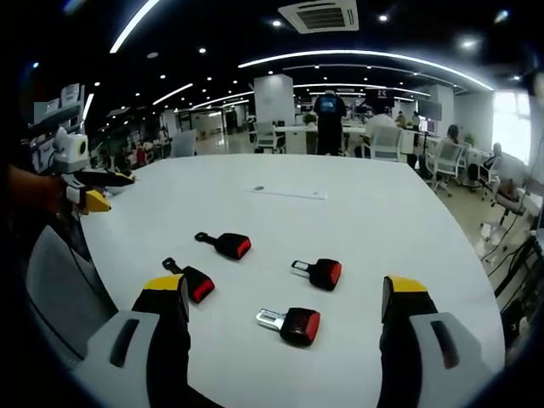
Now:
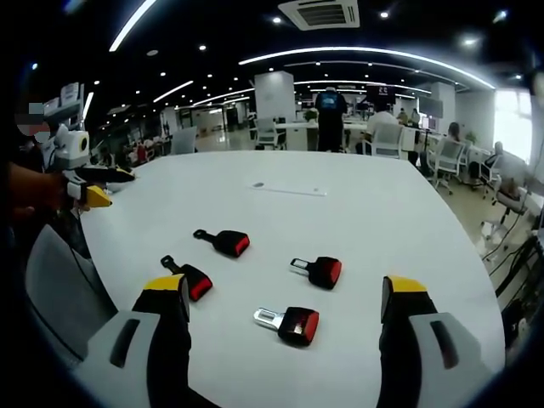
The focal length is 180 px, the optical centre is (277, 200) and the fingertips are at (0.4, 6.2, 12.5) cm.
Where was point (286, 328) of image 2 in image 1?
[288, 328]
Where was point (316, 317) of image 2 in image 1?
[317, 317]
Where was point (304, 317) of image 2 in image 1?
[306, 318]
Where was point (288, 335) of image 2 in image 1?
[290, 335]
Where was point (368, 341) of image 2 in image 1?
[368, 341]
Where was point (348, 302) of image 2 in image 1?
[349, 303]
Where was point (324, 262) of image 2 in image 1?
[324, 264]
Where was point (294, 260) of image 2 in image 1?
[295, 262]
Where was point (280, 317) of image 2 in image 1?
[282, 318]
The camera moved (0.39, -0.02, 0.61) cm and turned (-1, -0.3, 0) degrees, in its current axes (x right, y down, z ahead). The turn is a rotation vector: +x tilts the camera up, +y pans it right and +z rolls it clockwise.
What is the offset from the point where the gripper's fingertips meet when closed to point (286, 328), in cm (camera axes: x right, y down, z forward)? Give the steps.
Same point in image 1: (288, 328)
Lens distortion: too large to triangulate
Estimated depth ~ 19.0 cm
Right of the camera ~ 1.1 cm
Down from the camera ~ 16.6 cm
From the fingertips = (right, down, depth) - fingertips = (1.1, 16.6, 19.0) - (0.4, 6.2, 12.5) = (0.7, 10.4, 6.5) cm
Would closing now pinch that exact spot? no
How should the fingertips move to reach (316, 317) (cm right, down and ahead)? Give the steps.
Same point in image 1: (317, 317)
Lens distortion: too large to triangulate
Estimated depth ~ 20.4 cm
Right of the camera ~ 5.3 cm
Down from the camera ~ 16.1 cm
From the fingertips = (right, down, depth) - fingertips = (5.3, 16.1, 20.4) - (0.4, 6.2, 12.5) = (4.9, 9.9, 7.9) cm
Would closing now pinch that exact spot? no
